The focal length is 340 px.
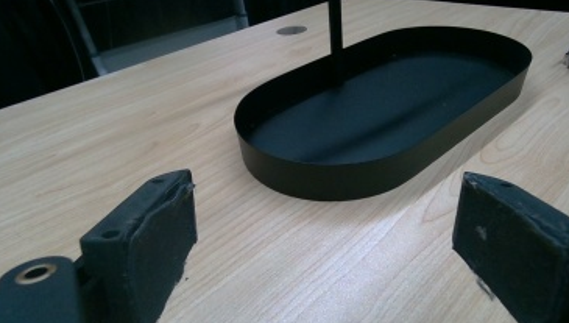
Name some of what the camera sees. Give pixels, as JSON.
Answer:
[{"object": "black oval tray", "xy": [385, 150]}]

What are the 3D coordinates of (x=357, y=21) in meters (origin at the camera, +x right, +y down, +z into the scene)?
(0.121, -0.230, 0.558)

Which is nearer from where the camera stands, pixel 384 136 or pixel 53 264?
pixel 53 264

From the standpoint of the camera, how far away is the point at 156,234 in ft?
0.243

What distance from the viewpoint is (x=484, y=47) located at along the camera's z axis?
14.11 inches

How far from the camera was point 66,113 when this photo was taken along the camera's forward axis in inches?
15.30

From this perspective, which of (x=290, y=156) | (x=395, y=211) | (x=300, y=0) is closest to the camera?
(x=395, y=211)

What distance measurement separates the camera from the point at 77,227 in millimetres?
232

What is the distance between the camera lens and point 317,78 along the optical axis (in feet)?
1.140

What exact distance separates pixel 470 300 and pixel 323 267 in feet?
0.237

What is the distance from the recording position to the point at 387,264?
0.585 feet

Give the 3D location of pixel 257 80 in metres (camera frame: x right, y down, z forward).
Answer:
(-0.031, -0.095, 0.402)

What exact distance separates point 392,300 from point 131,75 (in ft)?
1.443

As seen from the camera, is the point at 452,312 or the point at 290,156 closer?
the point at 452,312

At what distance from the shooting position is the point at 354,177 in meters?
0.212

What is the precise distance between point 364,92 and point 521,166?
15.8 centimetres

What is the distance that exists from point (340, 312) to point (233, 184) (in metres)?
0.123

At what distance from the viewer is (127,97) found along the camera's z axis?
15.93 inches
